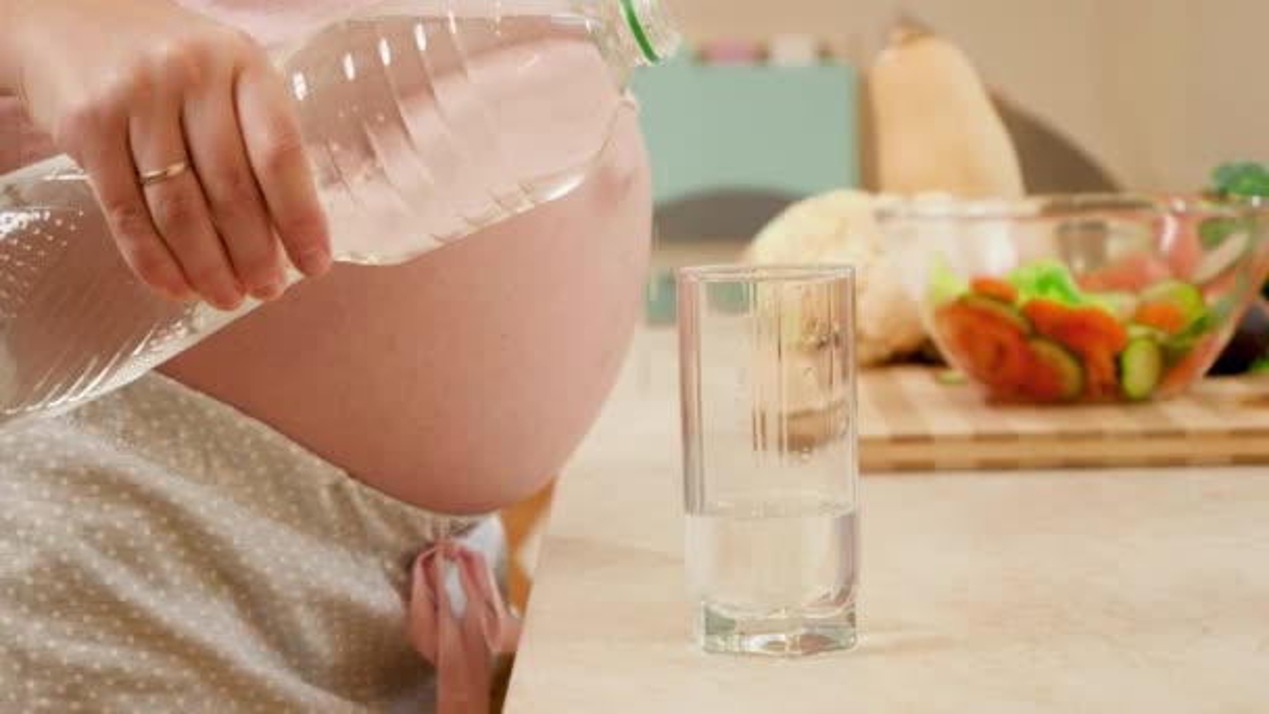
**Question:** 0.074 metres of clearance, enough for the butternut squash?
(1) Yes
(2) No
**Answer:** 2

